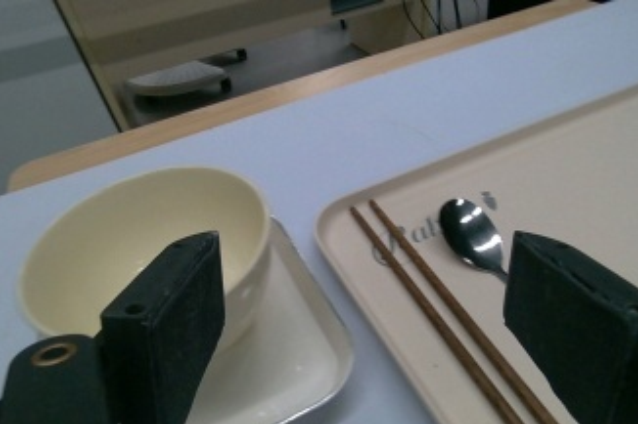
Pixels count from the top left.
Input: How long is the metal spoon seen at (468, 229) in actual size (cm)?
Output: 4.9 centimetres.
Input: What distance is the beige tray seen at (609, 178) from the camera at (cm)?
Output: 29.8 centimetres.
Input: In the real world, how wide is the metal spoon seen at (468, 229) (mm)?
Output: 28 millimetres.
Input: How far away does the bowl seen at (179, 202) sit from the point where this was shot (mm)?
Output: 254 millimetres.
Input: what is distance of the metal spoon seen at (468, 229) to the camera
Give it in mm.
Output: 254 millimetres.
